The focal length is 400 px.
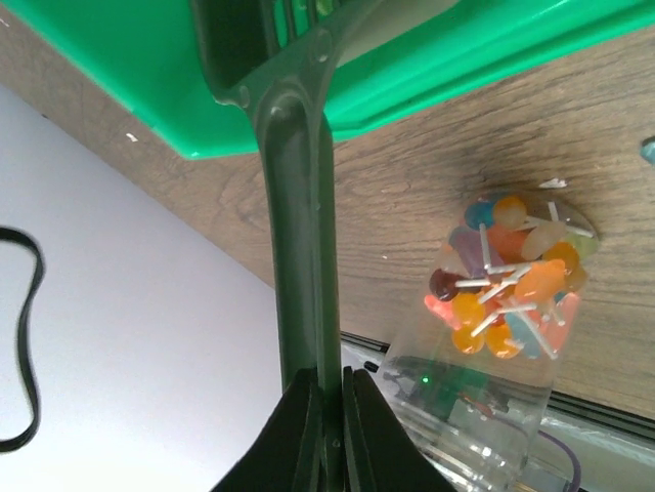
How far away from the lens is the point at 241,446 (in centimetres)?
70.7

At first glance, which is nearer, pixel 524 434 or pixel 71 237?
pixel 524 434

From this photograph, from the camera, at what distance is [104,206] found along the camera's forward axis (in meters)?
0.591

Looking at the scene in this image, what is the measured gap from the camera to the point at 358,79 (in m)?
0.112

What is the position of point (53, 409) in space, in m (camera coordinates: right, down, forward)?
(-0.383, 0.230, 0.556)

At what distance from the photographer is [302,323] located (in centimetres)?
9.2

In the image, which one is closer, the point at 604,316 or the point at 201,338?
the point at 604,316

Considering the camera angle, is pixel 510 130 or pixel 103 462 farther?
pixel 103 462

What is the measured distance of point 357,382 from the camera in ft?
0.263

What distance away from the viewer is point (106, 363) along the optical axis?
1.944 feet

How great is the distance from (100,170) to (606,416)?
26.93 inches

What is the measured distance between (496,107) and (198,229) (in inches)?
20.67

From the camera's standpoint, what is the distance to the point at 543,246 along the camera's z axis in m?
0.164

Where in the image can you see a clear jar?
(481, 337)

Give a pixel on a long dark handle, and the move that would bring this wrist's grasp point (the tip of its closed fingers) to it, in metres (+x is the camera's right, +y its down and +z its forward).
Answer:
(302, 224), offset (-0.007, -0.039, -0.009)

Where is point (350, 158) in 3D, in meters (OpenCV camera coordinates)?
(0.014, -0.049, 0.224)

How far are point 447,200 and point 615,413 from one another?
0.281 meters

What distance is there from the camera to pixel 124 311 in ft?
1.986

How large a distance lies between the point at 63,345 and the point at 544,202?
63.2 centimetres
